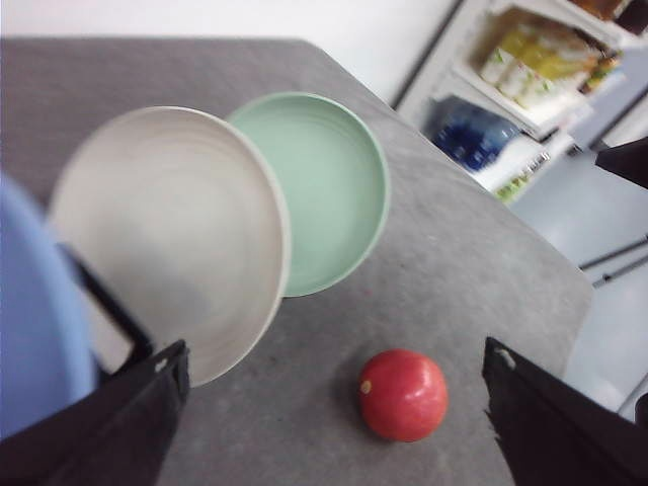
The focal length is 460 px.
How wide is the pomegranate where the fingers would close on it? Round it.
That'd be about 8 cm.
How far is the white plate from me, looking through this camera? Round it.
Its depth is about 37 cm.
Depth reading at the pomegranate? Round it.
That's 40 cm.
